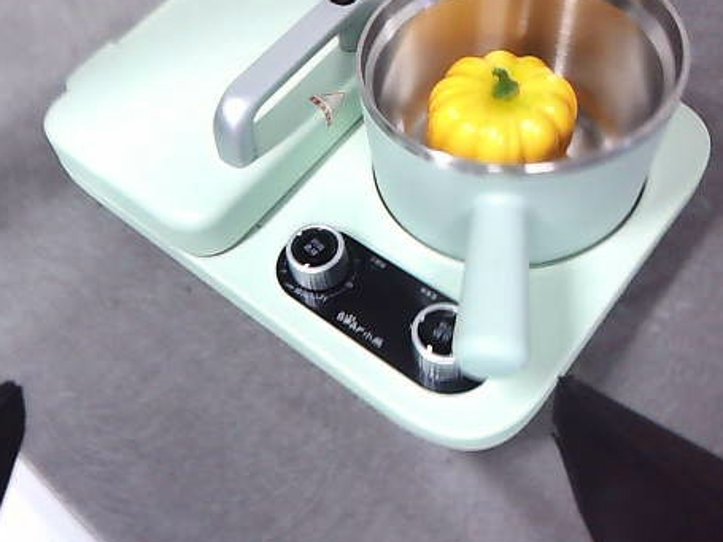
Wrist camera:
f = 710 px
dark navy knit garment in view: 0.
